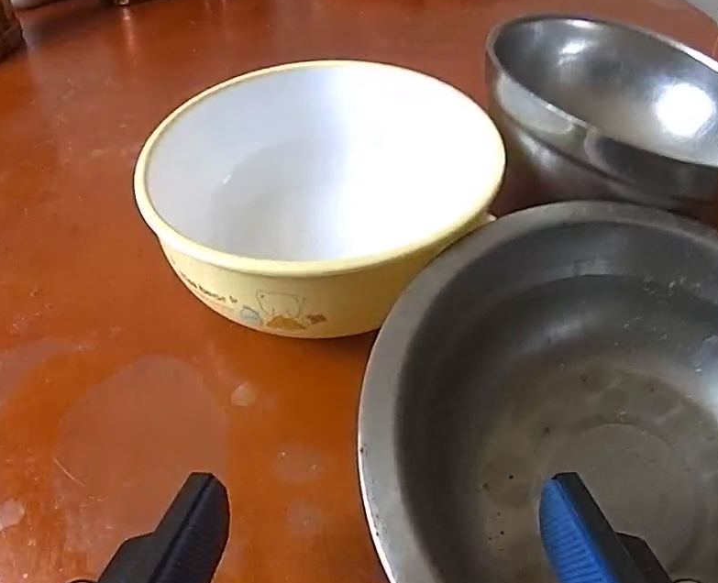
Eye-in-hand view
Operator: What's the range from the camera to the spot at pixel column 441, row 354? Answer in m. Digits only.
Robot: 0.128
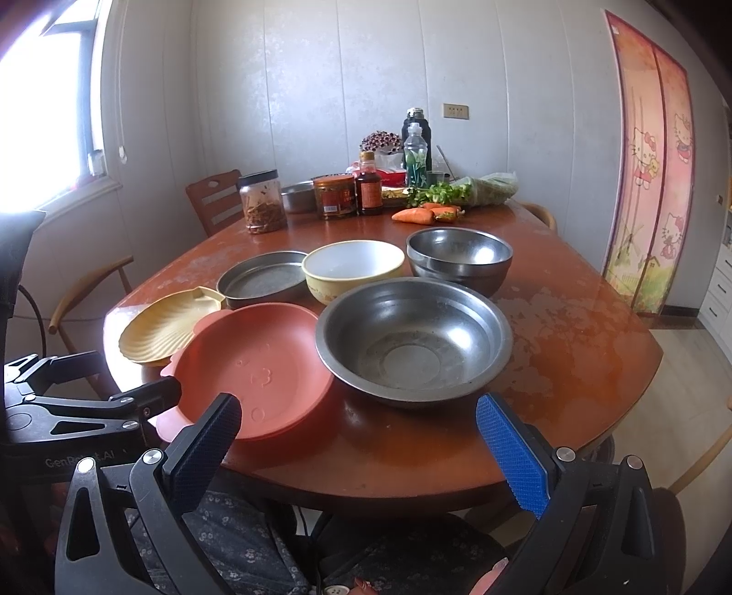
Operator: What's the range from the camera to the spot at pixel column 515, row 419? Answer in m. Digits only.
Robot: 0.084
